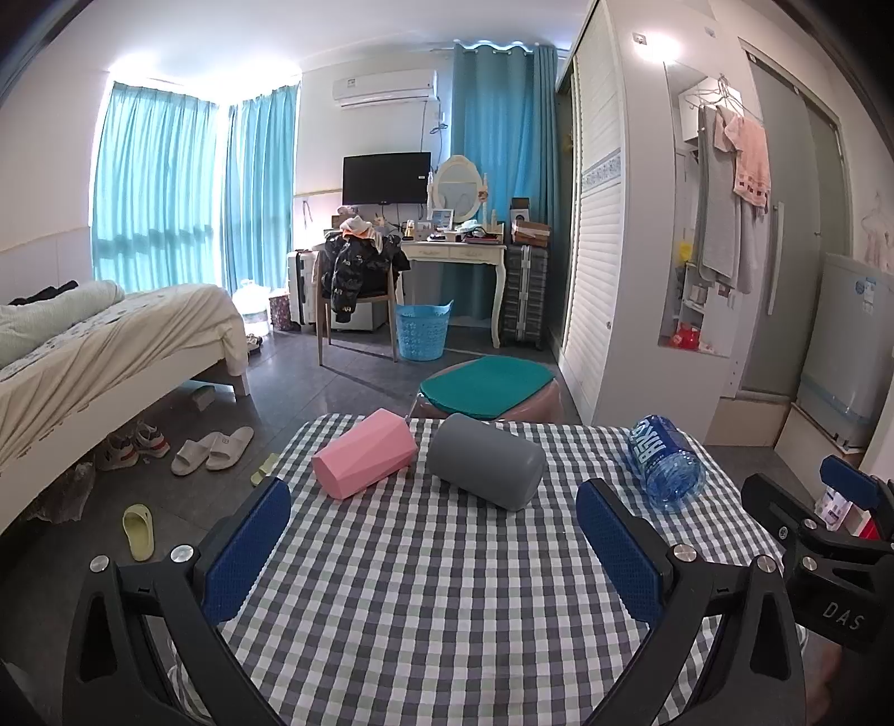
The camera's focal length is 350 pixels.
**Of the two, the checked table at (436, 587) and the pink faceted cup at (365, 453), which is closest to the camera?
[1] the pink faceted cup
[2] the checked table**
[2]

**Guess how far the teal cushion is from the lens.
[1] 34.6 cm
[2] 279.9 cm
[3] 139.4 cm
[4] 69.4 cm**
[4]

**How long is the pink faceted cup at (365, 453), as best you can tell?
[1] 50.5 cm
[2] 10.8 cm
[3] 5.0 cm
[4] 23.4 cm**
[2]

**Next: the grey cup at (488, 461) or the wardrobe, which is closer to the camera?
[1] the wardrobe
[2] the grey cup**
[2]

